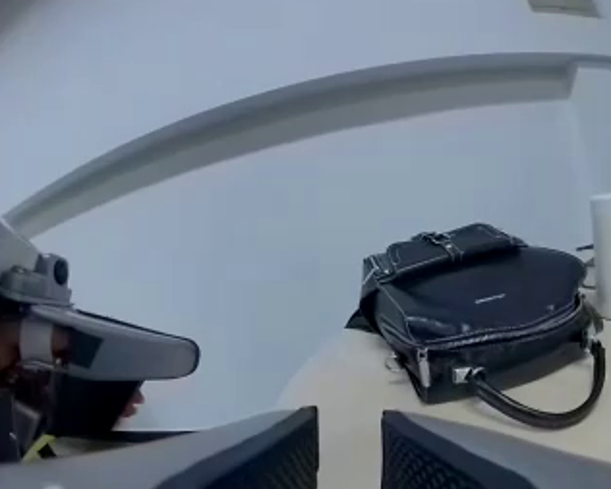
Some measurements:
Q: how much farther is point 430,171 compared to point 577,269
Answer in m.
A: 0.820
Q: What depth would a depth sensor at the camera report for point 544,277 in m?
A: 0.269
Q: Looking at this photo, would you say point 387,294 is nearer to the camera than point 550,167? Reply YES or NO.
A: YES.
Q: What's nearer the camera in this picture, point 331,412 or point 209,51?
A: point 331,412
